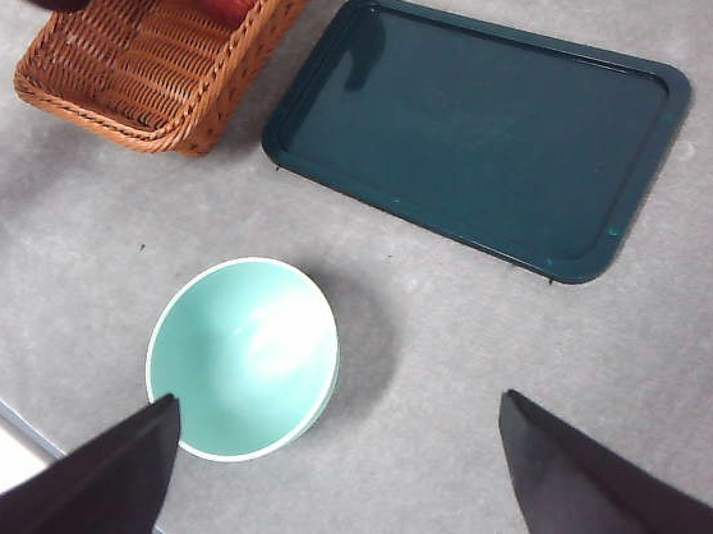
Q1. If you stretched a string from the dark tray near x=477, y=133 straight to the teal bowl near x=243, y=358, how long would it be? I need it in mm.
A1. About 224 mm, straight-line.

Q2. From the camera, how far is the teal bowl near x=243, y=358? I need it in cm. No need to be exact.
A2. Approximately 39 cm.

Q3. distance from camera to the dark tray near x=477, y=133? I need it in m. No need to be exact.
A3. Looks like 0.40 m.

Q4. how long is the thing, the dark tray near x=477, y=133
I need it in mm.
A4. That's around 271 mm.

